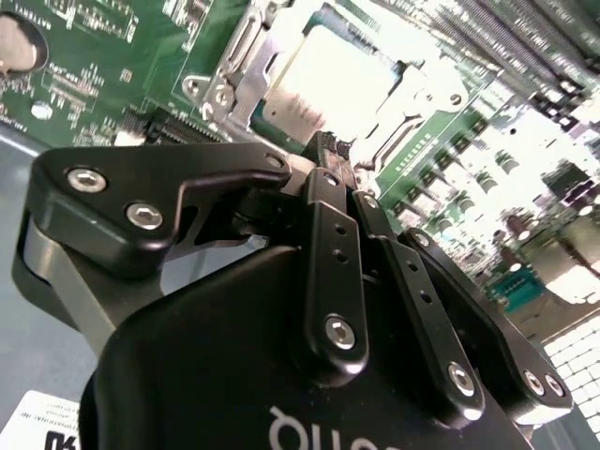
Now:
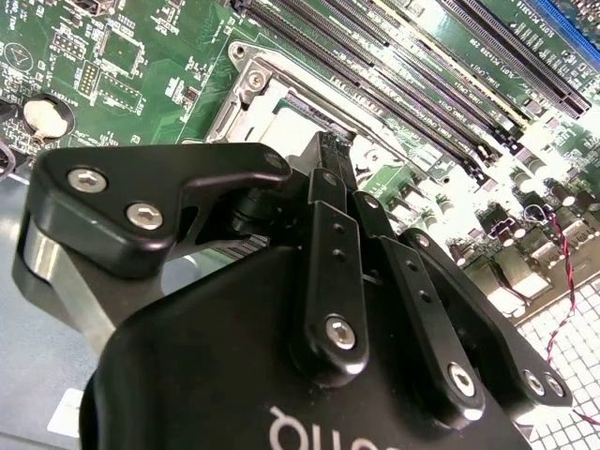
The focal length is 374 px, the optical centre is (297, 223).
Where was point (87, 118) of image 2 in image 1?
[64, 46]
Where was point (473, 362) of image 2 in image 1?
on the gripper
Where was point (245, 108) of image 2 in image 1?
[266, 27]
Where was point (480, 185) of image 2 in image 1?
[565, 130]
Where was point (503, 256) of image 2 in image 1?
[573, 230]
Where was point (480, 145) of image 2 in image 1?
[564, 80]
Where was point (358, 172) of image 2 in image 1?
[405, 120]
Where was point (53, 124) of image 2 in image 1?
[19, 51]
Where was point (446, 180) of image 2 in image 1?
[513, 131]
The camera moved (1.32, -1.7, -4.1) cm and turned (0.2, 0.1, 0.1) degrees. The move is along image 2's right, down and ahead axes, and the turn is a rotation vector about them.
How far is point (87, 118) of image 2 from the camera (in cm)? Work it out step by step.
In image 1: (64, 46)
Lens distortion: small
Corrected for the turn = (64, 46) rotated by (-0.2, -0.1, -0.1) degrees = (63, 48)
Disparity in y = 48 - 118 = -70 px
Pixels from centre = 48 - 223 = -175 px
Depth = (focal length * move down - pixels from centre * move ahead) / disparity = (374 * (-1.7) - (-175) * (-4.1)) / (-70) = (-635.8 - 717.5) / (-70) = -1353.3 / (-70) = 19.3 cm
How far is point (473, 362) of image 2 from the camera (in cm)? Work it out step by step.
In image 1: it moves with the camera, so can't triangulate
Estimated depth ~ 10.1 cm
